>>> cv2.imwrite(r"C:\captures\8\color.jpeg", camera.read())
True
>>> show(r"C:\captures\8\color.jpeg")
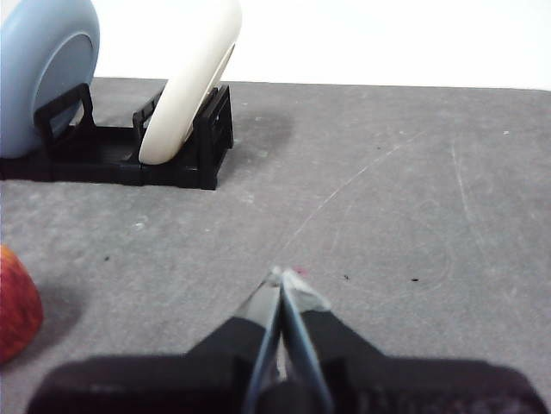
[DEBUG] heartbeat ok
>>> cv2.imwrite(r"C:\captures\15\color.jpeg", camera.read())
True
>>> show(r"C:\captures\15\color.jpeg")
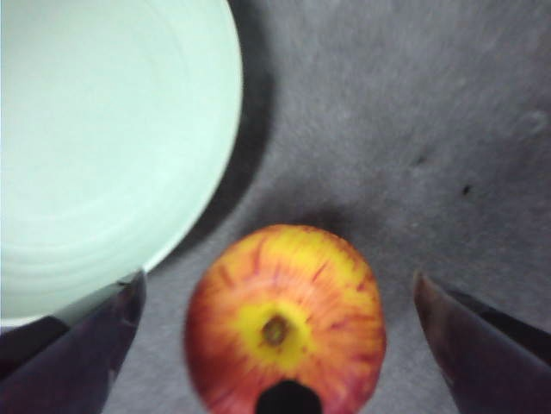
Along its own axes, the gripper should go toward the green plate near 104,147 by 8.5 centimetres to the left and 3.1 centimetres up.
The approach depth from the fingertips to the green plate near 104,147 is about 7.0 centimetres.
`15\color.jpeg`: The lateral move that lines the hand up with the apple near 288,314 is 0.2 centimetres to the right.
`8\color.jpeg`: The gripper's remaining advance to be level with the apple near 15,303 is 7.8 centimetres.
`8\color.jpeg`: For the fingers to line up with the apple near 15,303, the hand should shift 15.6 centimetres to the left.
